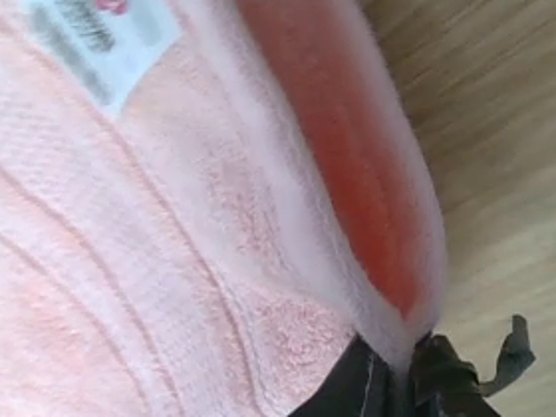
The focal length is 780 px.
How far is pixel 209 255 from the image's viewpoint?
0.180 m

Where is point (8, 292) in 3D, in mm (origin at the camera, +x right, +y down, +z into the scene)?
(-72, 24, 227)

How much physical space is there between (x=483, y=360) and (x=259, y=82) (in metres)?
0.097

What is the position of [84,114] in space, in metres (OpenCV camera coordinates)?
(-0.041, -0.020, 0.179)

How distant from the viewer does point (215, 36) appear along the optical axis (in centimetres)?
15.2

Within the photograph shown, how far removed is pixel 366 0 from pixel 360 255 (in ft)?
0.165

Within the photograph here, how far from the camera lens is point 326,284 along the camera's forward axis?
0.158m

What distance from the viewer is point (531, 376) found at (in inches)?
7.58

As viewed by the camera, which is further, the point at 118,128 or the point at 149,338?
the point at 149,338

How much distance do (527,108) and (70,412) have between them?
174mm

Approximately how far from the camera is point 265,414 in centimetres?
19.6

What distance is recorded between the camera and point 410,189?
156 mm

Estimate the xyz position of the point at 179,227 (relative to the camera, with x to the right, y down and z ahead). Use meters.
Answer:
(-0.021, 0.004, 0.181)

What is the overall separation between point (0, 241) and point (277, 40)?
0.337 feet

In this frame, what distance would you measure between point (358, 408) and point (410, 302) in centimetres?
4.6

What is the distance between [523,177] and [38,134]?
0.357 feet

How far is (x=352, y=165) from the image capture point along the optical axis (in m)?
0.153

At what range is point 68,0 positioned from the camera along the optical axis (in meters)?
0.166

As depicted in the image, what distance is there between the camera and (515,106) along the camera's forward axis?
15.4cm
